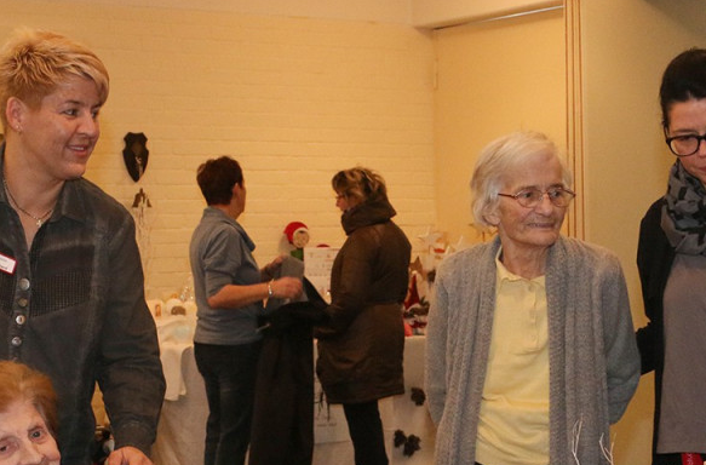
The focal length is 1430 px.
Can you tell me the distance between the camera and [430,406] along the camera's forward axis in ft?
11.3

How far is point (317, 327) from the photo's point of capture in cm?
646

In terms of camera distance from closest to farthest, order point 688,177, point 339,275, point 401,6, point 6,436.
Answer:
point 6,436 < point 688,177 < point 339,275 < point 401,6

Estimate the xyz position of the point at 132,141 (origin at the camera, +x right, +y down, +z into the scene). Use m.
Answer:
(-1.24, -0.51, 8.14)

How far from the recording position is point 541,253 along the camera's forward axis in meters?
3.19

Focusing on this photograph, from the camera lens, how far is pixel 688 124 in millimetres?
2800

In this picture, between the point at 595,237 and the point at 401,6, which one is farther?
the point at 401,6

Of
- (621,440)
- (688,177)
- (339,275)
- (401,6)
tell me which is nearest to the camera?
(688,177)

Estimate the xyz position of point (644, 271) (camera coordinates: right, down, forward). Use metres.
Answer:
(0.63, 0.08, 3.07)

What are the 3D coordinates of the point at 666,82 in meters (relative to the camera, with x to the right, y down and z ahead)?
(0.62, -0.29, 2.83)

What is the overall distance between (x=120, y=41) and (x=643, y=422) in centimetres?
362

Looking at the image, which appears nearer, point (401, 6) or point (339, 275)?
point (339, 275)

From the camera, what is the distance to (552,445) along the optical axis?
3031 mm

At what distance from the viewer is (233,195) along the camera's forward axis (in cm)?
626

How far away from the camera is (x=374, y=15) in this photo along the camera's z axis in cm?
896

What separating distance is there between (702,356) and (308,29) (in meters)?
6.15

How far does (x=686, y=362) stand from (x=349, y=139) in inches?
241

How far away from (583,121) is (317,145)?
1.94 m

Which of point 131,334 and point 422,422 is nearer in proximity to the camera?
point 131,334

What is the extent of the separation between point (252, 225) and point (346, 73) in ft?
3.73

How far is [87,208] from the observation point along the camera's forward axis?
2883 millimetres

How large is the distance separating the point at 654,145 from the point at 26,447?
5.88 meters

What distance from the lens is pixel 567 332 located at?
3059 millimetres
